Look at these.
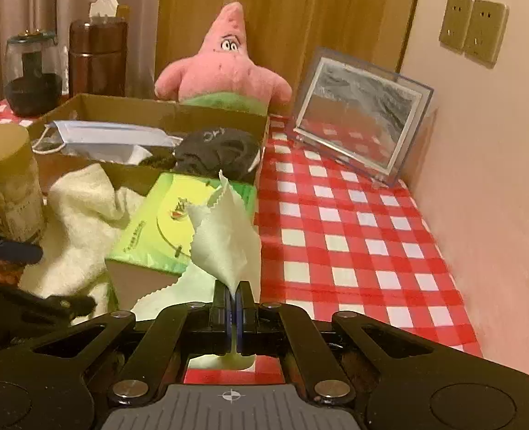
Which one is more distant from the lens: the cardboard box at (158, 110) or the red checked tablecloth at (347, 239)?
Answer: the cardboard box
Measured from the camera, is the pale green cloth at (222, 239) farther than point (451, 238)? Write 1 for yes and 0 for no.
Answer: 0
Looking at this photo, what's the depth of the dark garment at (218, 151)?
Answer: 0.387 m
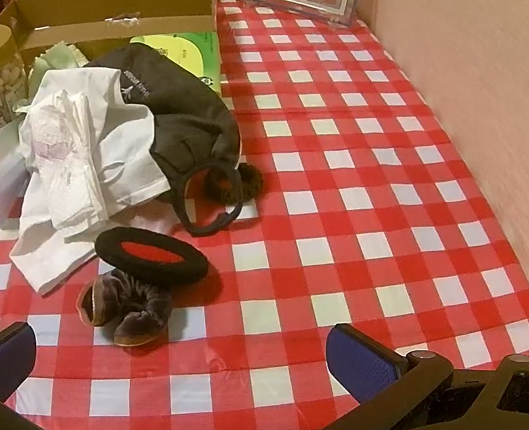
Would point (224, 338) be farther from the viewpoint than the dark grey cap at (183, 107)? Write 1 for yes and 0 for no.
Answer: 0
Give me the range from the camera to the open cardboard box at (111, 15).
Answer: 0.638 m
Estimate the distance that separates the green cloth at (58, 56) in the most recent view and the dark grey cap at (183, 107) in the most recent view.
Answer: 0.148 m
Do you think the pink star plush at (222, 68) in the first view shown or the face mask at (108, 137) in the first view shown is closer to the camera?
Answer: the face mask
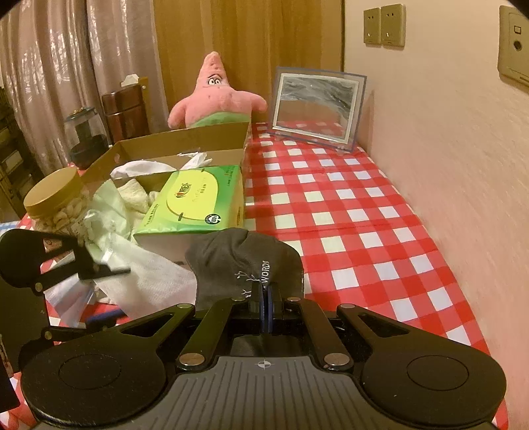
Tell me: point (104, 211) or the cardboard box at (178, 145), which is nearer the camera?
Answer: point (104, 211)
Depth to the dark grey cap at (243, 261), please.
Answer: 0.150 m
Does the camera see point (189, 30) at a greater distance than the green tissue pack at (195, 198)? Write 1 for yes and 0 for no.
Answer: 1
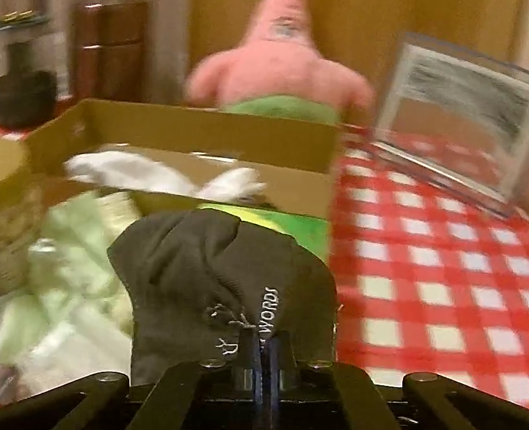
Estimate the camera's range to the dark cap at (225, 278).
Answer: 0.156 m
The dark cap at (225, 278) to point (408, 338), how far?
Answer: 0.247 m
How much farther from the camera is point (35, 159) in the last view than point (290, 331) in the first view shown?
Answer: 0.409 m
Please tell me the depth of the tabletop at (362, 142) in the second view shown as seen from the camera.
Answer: 0.471 m
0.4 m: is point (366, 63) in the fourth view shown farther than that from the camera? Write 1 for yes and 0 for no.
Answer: 1
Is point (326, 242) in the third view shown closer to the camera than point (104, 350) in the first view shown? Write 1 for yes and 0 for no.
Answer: 0
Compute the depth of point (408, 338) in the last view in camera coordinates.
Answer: 0.355 m
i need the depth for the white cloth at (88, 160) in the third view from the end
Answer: 0.333 m
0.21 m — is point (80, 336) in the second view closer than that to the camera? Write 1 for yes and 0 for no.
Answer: 0
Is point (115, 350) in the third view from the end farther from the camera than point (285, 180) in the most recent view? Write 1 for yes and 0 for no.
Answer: 0
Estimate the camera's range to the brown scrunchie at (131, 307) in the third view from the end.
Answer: 0.289 m
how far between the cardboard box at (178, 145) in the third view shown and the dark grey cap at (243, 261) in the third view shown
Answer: 0.466 m
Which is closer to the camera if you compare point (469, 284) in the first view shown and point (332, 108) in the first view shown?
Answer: point (469, 284) in the first view shown
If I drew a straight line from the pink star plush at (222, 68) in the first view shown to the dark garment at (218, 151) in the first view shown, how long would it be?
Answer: 0.207 m
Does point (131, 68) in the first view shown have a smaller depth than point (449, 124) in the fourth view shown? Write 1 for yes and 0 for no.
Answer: 0
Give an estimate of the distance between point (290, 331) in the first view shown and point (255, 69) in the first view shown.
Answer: 0.544 m
